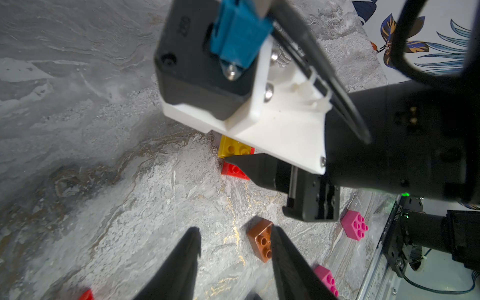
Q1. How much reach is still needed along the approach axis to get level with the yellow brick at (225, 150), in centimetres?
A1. 10.5 centimetres.

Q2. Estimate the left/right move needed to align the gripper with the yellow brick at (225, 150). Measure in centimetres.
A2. 1.2 centimetres left.

